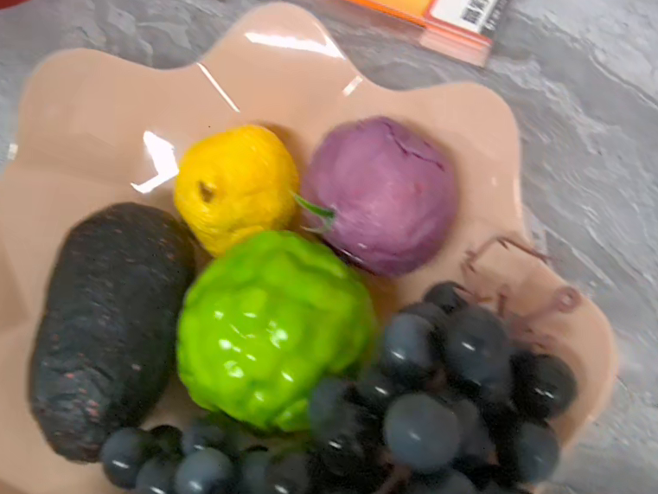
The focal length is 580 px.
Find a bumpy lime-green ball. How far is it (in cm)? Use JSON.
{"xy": [270, 329], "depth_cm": 18.2}
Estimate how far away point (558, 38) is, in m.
0.322
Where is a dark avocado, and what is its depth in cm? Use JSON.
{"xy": [110, 329], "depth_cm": 20.0}
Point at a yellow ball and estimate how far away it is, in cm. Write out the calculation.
Location: (237, 189)
Endpoints: (178, 212), (295, 162)
Apparent span = sqrt((295 - 178)**2 + (212 - 162)**2) = 127 px
True span ~ 4.9 cm
Distance from the camera = focal length * true span / apparent span = 580 * 4.9 / 127 = 22.4 cm
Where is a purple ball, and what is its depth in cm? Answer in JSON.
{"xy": [382, 195], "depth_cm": 19.9}
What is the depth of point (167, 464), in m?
0.186
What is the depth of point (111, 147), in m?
0.256
